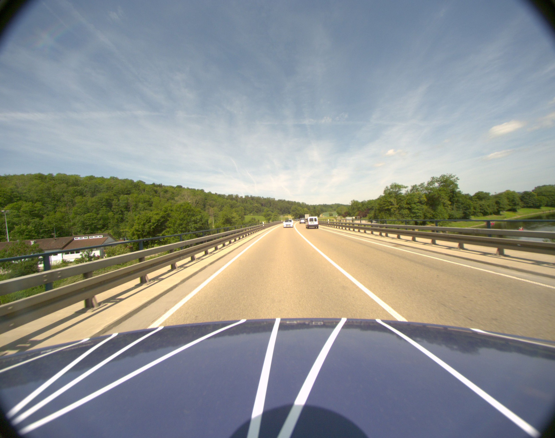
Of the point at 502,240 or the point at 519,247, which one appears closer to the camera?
the point at 519,247

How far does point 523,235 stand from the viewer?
5.52 m

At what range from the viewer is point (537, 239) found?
5088 millimetres

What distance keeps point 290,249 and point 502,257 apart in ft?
25.9

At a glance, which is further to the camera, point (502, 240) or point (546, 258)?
point (502, 240)

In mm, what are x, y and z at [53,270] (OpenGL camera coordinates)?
(-43658, -9548, -37871)

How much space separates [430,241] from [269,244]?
8.48 metres

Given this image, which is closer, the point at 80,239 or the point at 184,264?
the point at 184,264

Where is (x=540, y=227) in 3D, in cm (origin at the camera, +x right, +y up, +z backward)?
(772, -18, -575)

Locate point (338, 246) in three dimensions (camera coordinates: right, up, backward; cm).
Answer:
(341, -147, -1111)

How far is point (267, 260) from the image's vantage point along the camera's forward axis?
8105mm

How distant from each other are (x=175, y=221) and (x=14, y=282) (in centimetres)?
2806

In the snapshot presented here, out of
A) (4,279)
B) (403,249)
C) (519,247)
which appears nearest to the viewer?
(519,247)

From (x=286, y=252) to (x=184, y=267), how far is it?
15.5 ft

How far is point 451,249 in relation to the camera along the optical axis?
799 centimetres

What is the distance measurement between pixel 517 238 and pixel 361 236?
9973mm

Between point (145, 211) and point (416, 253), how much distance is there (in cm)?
7497

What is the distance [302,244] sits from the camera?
1258cm

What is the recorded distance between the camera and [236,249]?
10923mm

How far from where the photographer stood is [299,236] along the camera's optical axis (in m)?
17.6

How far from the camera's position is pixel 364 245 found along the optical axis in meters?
11.1

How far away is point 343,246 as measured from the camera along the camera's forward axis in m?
11.0

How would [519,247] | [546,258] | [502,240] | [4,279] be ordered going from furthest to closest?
1. [4,279]
2. [502,240]
3. [519,247]
4. [546,258]
